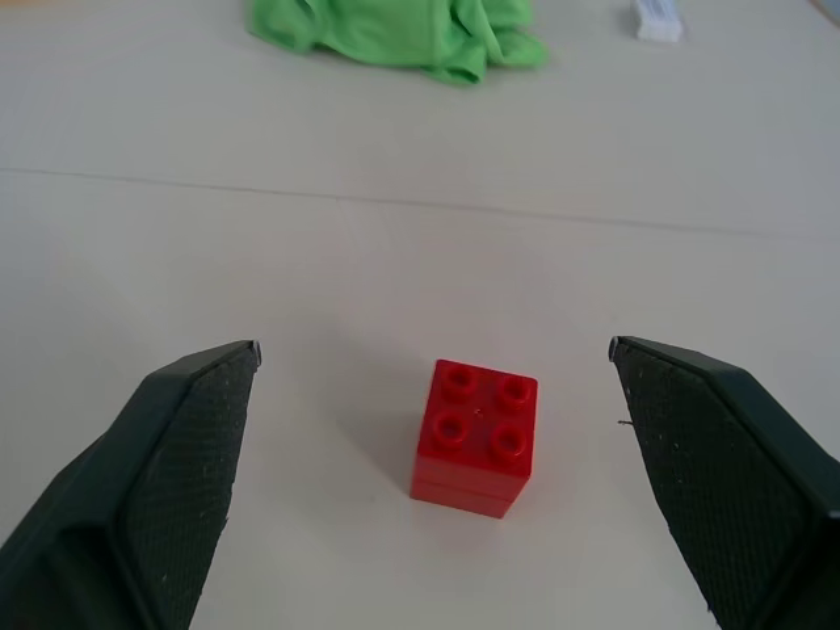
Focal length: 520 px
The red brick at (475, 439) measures 1.3 in across.
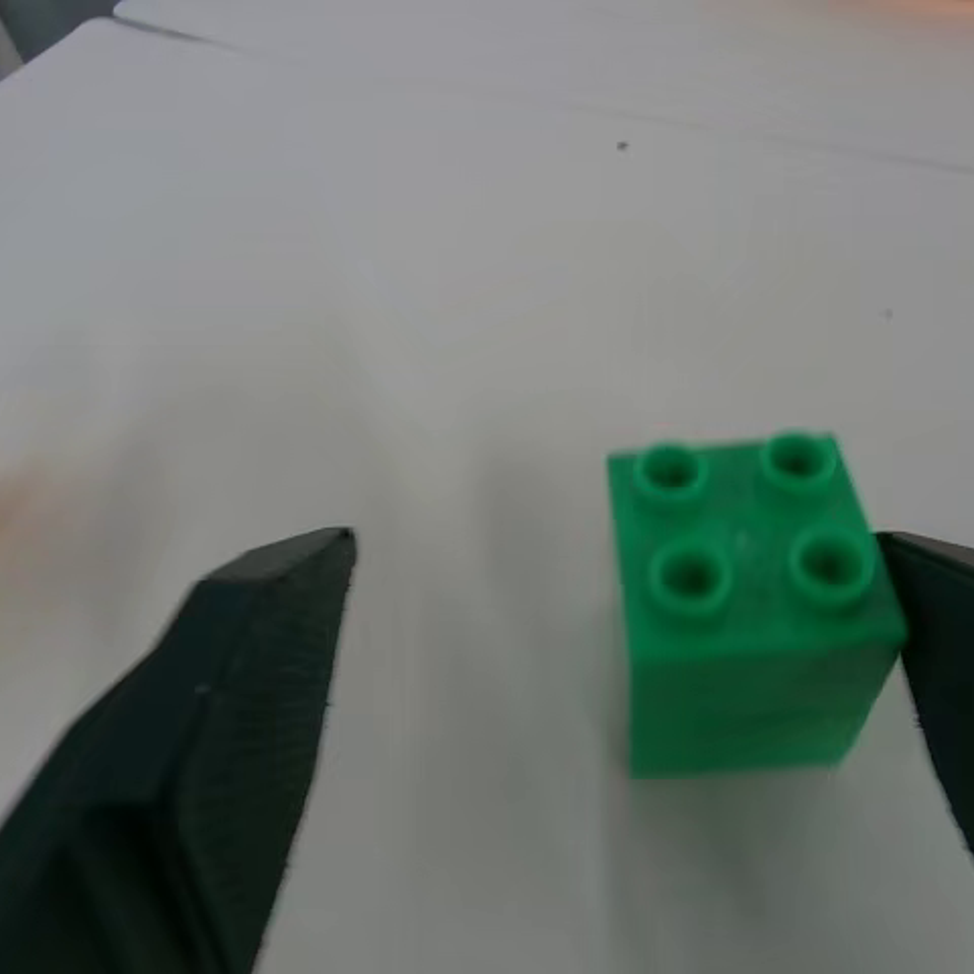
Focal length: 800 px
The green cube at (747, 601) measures 1.2 in across.
